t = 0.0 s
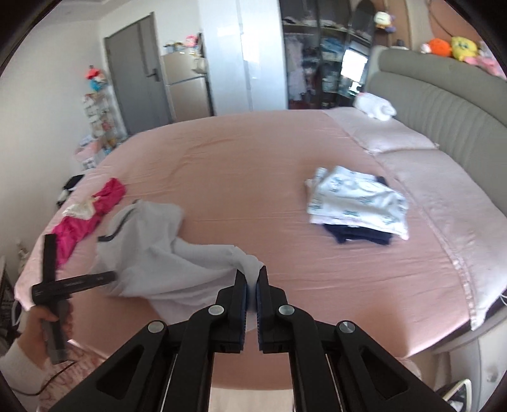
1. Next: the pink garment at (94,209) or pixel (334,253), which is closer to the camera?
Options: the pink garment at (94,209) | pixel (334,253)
pixel (334,253)
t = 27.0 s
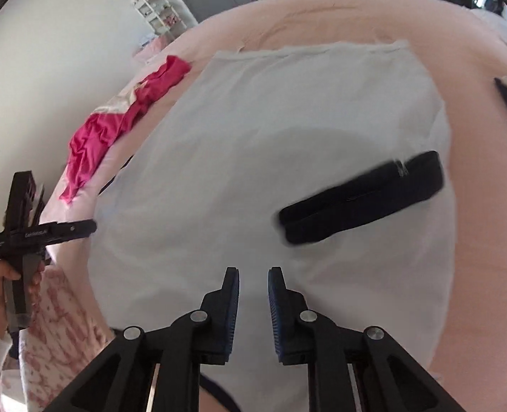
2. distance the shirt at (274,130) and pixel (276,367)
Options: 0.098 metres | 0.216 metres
0.216 metres
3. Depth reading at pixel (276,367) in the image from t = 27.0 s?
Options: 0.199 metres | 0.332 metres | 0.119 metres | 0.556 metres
0.119 metres
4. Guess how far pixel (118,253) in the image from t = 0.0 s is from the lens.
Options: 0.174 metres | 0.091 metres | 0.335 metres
0.335 metres
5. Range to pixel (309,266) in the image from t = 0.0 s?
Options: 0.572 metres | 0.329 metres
0.329 metres
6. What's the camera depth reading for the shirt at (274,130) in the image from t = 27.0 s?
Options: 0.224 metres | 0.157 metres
0.224 metres
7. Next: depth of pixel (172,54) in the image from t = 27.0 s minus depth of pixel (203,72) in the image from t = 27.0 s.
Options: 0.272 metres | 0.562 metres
0.272 metres
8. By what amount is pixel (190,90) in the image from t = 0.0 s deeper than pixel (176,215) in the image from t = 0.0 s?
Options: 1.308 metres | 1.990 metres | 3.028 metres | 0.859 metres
1.308 metres
